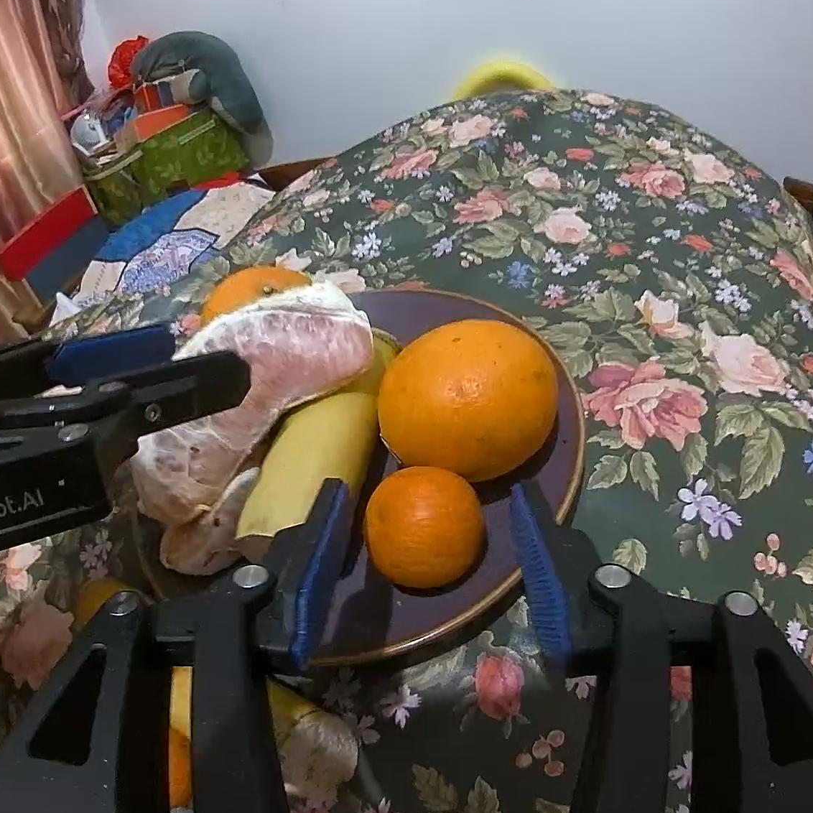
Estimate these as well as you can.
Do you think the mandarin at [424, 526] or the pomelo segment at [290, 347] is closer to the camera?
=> mandarin
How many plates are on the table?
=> One
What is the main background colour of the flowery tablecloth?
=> Dark green
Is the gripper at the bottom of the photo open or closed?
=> The gripper is open.
